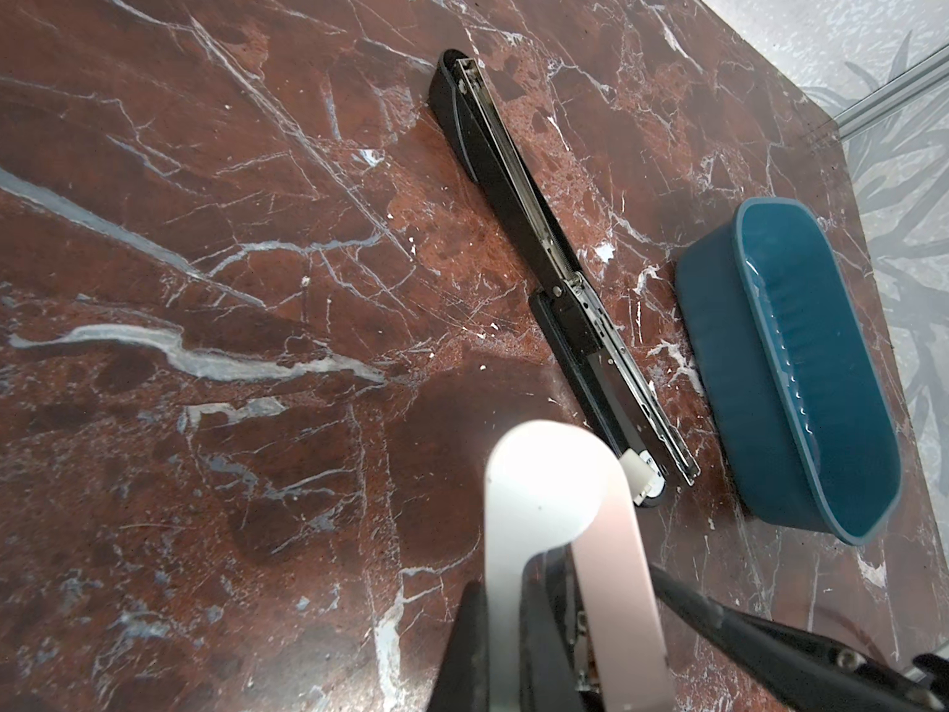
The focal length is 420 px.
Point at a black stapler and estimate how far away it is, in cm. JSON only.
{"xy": [512, 192], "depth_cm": 24.4}
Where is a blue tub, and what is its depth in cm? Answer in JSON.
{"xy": [732, 359], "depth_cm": 30.7}
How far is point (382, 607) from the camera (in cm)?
18.5
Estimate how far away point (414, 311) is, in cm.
22.3
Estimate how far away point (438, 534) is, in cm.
20.5
